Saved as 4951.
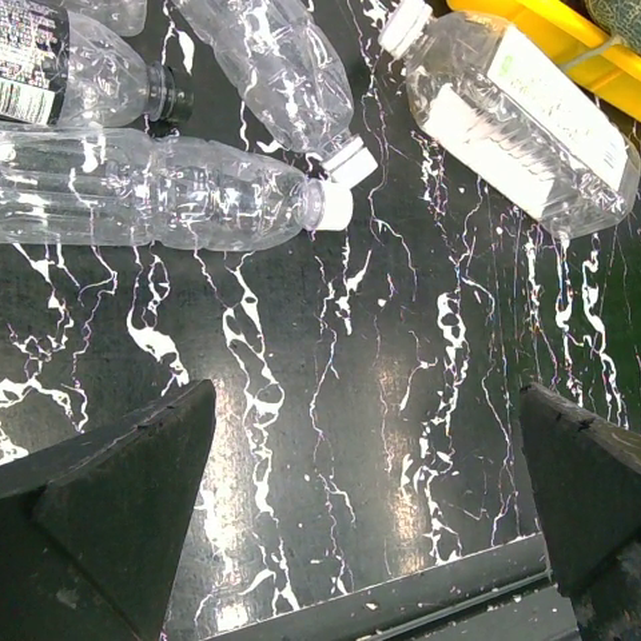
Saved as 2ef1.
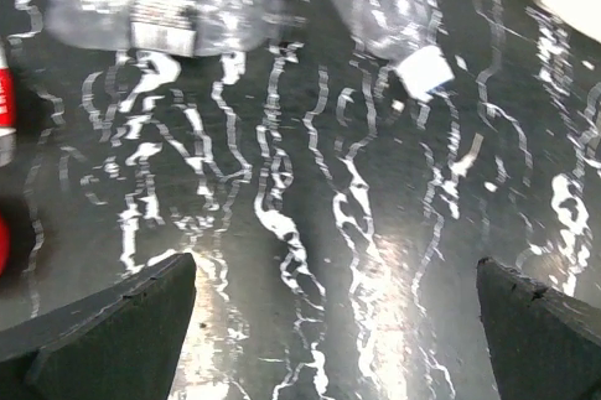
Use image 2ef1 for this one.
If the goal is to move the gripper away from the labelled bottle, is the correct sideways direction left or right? Right.
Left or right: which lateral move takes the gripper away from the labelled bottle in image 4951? Left.
